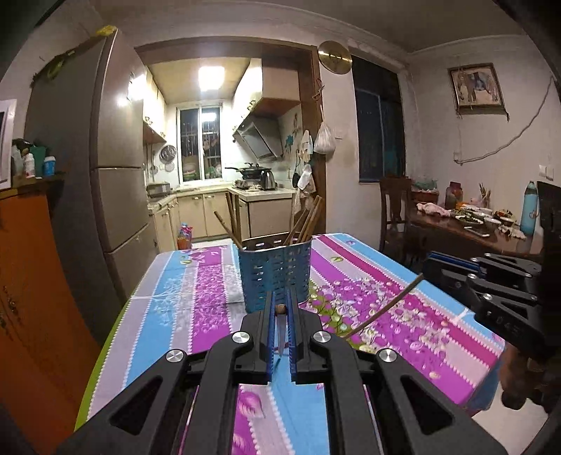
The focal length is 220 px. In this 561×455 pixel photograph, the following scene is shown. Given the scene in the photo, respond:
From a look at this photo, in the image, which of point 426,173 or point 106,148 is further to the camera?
point 426,173

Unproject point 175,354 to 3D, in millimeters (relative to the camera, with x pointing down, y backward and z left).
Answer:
(44, -66, 39)

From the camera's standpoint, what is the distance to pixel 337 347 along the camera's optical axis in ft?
0.237

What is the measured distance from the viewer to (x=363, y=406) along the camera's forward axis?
4.4cm

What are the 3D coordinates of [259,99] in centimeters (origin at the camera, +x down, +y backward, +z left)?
(-127.4, -167.7, 18.7)

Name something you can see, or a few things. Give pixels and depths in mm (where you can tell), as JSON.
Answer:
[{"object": "cluttered side table", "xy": [466, 224]}, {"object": "blue perforated utensil holder", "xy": [275, 273], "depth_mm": 407}, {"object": "floral striped cloth", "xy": [196, 301], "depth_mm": 468}]

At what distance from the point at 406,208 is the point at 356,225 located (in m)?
0.651

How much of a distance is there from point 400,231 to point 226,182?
8.874 ft

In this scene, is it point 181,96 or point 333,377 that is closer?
point 333,377

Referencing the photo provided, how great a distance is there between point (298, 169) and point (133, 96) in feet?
5.207

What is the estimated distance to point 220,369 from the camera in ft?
0.204

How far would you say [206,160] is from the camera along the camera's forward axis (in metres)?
3.418

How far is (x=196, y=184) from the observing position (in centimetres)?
336.9

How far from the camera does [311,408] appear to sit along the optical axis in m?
0.219

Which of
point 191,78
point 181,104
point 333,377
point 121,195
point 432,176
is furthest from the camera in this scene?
point 181,104

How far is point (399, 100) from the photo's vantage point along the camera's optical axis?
1862mm

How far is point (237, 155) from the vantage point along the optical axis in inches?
136.50

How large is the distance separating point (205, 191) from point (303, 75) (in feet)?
7.061
